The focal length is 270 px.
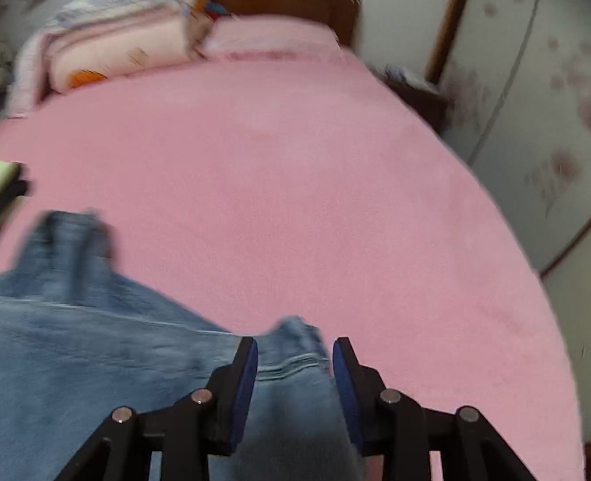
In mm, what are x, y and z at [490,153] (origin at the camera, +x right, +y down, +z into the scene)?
(945, -463, 1028)

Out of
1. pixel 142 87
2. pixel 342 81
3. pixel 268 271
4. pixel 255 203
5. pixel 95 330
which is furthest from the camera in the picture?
pixel 342 81

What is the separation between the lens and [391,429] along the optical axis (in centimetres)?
5.6

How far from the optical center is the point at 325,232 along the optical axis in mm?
282

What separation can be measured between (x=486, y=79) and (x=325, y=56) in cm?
85.3

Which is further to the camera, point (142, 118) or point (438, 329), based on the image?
point (142, 118)

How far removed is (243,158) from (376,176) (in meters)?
0.189

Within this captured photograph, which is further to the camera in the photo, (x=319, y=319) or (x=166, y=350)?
(x=319, y=319)

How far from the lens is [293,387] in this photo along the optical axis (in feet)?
0.461

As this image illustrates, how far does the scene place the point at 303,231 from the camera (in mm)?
280

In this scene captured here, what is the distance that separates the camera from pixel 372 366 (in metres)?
0.188

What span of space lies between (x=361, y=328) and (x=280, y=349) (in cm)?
8.3

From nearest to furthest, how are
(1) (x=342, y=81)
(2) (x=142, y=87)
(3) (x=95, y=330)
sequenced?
(3) (x=95, y=330)
(2) (x=142, y=87)
(1) (x=342, y=81)

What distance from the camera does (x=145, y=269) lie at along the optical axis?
22.4 centimetres

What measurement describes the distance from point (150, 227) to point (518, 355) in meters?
0.424

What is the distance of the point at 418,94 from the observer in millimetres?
1166

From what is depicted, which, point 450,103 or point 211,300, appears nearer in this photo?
point 211,300

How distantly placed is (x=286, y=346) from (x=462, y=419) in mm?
121

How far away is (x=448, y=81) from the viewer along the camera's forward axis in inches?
51.13

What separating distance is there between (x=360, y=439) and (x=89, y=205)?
374 mm

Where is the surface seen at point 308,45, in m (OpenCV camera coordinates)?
(0.056, -0.858, 0.960)

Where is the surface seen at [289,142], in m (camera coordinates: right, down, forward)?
(-0.009, -0.156, 0.412)

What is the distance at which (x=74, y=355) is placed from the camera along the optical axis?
130mm
